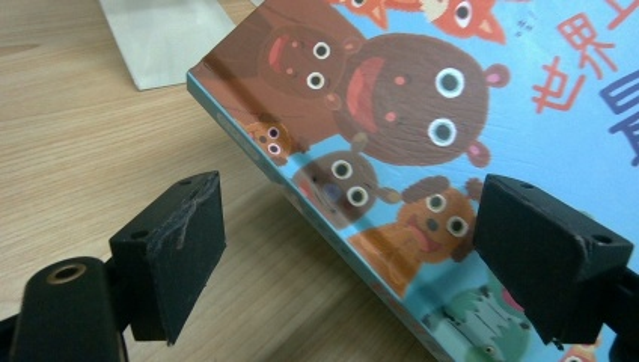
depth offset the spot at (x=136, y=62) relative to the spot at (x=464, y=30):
9.9 centimetres.
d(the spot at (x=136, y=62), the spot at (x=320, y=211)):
17.2 centimetres.
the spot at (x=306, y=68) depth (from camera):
12.3 centimetres.
